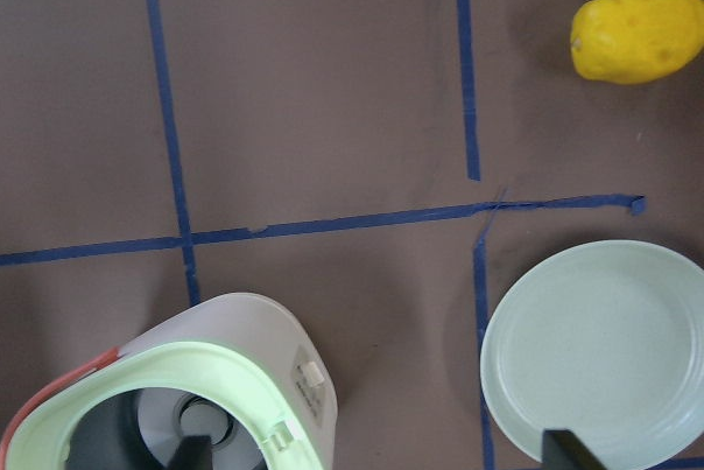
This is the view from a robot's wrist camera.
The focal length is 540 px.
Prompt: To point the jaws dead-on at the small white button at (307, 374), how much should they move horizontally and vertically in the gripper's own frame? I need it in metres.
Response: 0.031 to the left, 0.054 down

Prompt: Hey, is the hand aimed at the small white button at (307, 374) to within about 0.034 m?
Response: Nope

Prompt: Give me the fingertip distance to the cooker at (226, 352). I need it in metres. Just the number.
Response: 0.158

